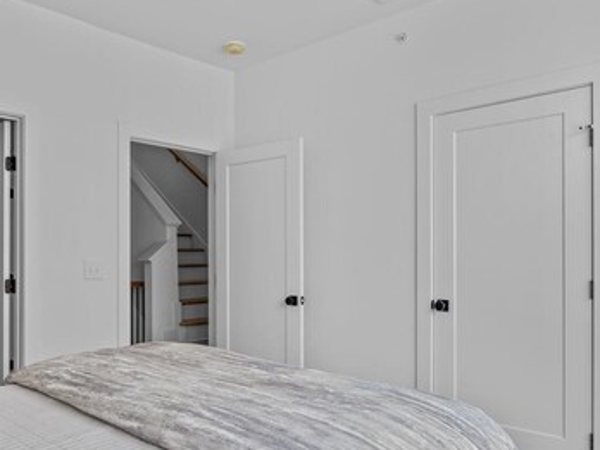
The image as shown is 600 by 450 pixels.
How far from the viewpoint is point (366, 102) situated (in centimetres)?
382

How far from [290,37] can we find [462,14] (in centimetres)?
115

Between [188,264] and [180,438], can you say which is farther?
[188,264]

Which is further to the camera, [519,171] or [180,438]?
[519,171]

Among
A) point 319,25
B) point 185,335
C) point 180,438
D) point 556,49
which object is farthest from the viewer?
point 185,335

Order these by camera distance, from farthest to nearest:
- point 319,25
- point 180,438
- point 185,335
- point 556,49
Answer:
point 185,335 > point 319,25 > point 556,49 > point 180,438

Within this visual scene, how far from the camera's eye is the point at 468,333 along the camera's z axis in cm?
328

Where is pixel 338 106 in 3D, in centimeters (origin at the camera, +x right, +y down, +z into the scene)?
(25, -81, 396)

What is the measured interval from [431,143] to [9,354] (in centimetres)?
286

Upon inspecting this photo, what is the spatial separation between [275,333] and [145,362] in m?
1.85

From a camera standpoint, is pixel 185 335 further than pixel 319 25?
Yes

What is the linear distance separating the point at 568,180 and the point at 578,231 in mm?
266

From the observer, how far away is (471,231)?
3.31 metres

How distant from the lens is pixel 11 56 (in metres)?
3.23

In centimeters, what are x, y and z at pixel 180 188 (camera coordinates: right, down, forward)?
(-133, -39, 613)

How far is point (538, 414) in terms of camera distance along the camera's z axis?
9.93 ft

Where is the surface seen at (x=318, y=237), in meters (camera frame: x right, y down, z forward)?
(0.12, 0.09, 4.01)

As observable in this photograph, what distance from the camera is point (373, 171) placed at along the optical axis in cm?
375

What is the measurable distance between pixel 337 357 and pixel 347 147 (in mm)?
1433

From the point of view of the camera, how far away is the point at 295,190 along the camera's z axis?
3969mm

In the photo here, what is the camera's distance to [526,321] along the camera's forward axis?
122 inches

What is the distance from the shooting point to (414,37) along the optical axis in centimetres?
361

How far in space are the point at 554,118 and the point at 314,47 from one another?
5.76 ft
